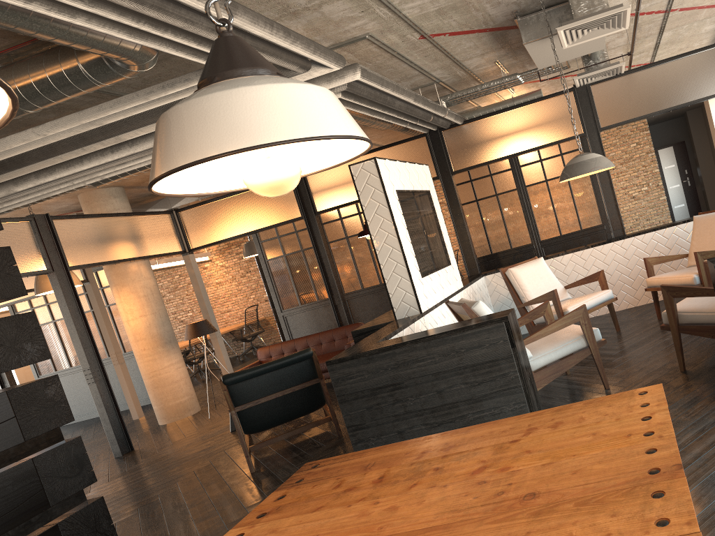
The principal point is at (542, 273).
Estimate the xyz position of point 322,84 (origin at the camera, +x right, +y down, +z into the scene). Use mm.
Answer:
(-1669, -1444, 4418)

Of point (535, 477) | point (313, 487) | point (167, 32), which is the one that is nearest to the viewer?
point (535, 477)

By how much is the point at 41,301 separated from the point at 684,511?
12290mm

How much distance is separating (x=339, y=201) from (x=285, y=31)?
4.61m

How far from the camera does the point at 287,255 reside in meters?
9.10

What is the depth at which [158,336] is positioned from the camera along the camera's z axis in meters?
7.52

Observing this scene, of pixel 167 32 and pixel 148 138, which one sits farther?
pixel 148 138

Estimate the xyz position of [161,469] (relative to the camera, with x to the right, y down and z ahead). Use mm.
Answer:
(-3516, 1812, 5383)

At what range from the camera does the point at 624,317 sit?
6.37 meters

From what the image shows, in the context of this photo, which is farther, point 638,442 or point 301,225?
point 301,225

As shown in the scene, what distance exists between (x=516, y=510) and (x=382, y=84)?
4.36 metres

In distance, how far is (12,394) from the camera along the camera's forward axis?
3.11 metres

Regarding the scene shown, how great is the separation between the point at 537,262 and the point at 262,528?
15.6ft

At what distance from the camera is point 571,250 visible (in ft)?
22.2

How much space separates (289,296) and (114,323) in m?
3.15

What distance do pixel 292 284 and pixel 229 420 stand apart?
291 cm

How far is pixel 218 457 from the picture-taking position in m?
5.25

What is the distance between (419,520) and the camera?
1.25m

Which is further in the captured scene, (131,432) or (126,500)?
(131,432)

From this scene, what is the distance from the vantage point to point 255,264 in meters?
13.2

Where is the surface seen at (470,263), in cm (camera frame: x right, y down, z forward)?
(-95, -14, 769)

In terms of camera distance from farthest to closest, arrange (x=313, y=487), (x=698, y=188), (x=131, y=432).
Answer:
(x=698, y=188), (x=131, y=432), (x=313, y=487)

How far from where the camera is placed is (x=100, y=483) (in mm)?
5497
